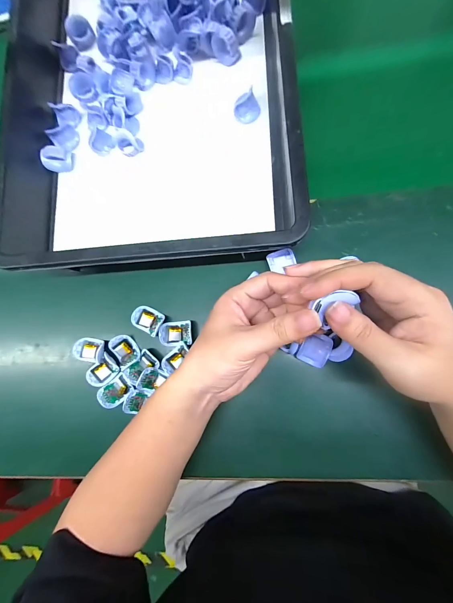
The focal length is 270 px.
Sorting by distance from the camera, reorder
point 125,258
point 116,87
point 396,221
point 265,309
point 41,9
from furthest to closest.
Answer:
point 41,9
point 116,87
point 396,221
point 125,258
point 265,309

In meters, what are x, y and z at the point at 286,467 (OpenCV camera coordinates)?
(0.073, 0.203, 0.325)

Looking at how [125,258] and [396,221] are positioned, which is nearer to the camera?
[125,258]

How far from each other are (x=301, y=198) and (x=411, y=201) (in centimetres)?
16.2

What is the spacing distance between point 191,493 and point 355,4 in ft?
4.24

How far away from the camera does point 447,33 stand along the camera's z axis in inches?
27.02

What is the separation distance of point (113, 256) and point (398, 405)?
0.35 meters

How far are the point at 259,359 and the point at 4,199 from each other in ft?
1.17

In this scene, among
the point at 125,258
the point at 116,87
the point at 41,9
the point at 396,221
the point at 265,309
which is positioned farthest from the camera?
the point at 41,9

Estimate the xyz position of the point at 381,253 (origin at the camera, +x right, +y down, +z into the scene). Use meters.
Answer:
(0.193, -0.060, 0.331)

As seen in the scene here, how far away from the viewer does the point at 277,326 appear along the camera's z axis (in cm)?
20.9

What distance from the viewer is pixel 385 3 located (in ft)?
2.42

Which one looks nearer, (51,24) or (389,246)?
(389,246)

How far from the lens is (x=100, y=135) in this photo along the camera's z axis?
1.236 ft

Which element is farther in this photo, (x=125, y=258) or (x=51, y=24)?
(x=51, y=24)

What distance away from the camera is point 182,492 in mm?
481

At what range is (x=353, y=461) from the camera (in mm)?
307

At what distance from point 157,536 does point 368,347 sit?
54.7 cm

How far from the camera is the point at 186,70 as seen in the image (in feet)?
1.24

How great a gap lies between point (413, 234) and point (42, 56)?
1.944ft

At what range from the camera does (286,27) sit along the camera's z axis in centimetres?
29.8

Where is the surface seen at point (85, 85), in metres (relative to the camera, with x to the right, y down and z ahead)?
(-0.205, -0.314, 0.387)

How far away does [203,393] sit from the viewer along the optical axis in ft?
0.79
